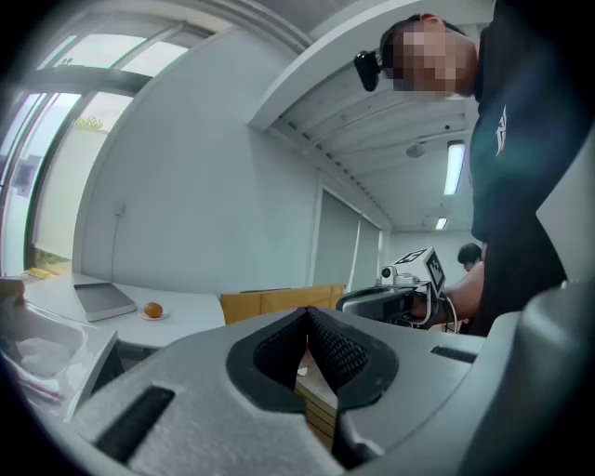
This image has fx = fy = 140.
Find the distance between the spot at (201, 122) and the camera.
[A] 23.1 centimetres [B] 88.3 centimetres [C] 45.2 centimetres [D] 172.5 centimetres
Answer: B
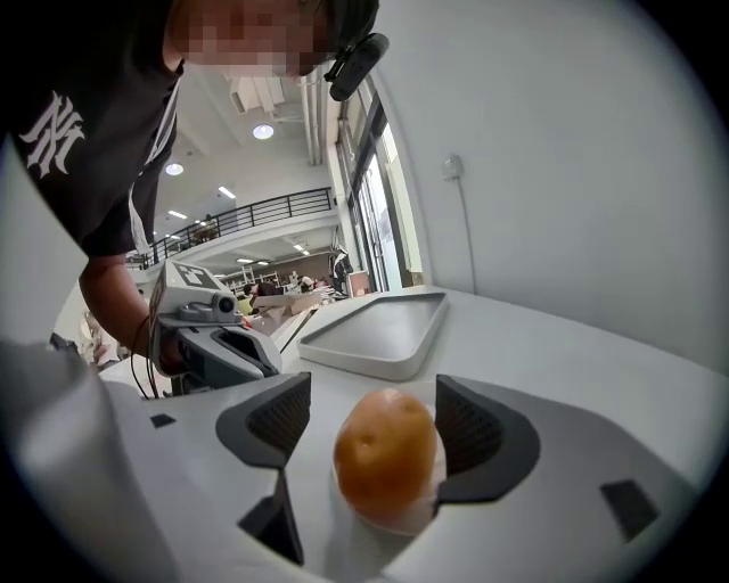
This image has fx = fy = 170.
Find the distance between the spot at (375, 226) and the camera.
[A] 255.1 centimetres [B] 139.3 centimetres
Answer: A
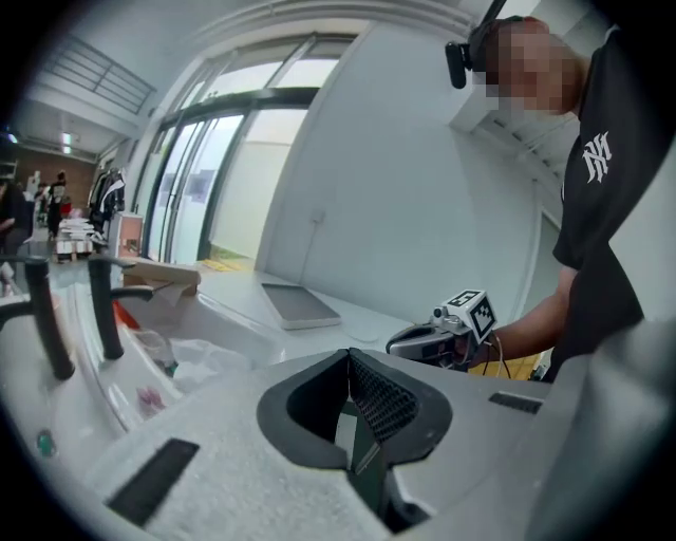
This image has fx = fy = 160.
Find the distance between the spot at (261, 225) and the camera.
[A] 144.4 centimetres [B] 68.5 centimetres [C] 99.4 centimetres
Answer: A
